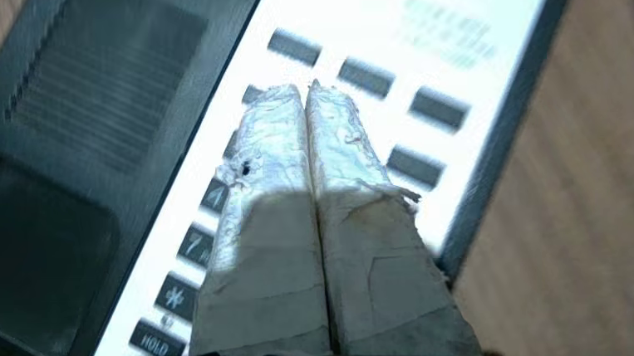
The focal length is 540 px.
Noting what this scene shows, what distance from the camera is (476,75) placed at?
0.153 meters

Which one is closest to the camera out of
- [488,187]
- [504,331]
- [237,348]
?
[237,348]

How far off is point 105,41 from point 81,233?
5.8cm

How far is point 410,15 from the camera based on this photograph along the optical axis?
0.512 feet

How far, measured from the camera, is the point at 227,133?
0.150m

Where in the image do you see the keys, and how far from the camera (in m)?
(363,79), 0.151 m

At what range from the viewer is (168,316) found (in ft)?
0.490

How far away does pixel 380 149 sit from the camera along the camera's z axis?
0.150 m

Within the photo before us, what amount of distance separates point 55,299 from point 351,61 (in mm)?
111

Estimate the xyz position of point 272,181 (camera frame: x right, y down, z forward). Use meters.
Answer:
(-0.008, 0.000, 0.092)

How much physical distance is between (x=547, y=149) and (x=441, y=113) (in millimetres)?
77

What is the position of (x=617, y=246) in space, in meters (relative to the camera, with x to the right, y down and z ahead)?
(0.103, 0.023, 0.202)

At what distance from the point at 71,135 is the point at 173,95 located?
3.2 centimetres

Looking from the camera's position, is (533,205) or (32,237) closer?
(32,237)

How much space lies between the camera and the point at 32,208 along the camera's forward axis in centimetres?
15.8

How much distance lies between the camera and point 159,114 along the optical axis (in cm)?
15.2

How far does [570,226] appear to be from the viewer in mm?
203

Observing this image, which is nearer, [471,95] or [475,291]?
[471,95]
